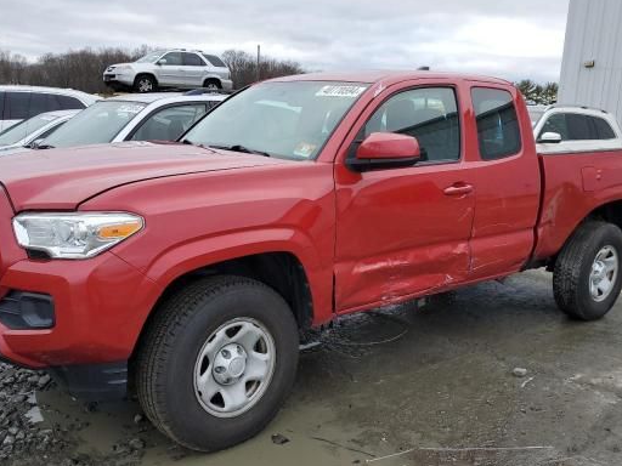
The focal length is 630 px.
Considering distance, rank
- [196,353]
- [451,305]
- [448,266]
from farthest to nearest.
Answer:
[451,305] → [448,266] → [196,353]

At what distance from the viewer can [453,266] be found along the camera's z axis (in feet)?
13.4

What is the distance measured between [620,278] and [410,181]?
9.11ft

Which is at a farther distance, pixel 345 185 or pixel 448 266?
pixel 448 266

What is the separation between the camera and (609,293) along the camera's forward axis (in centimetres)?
537

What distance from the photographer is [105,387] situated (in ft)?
9.02

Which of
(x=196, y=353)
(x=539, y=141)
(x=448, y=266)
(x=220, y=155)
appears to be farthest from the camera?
(x=539, y=141)

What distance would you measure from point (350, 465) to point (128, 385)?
3.78 ft

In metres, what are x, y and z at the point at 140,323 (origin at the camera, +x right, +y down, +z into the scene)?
(-0.74, 0.39, 2.71)

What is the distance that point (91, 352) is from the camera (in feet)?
8.70

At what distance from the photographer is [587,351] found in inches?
183

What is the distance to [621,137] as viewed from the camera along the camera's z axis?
10.2 metres

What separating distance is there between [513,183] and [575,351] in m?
1.37

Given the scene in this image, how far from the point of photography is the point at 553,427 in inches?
138

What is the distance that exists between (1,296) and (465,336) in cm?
338

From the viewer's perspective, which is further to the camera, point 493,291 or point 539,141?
point 539,141

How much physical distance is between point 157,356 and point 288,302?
2.94 feet

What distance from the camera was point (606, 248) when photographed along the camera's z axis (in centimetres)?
522

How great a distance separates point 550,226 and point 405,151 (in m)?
1.92

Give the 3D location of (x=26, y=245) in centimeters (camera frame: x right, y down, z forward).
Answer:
(-118, 5, 261)

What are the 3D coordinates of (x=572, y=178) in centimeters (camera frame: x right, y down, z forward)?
(195, -40, 478)

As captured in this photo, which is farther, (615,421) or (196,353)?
(615,421)

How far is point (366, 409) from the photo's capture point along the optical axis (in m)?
3.66
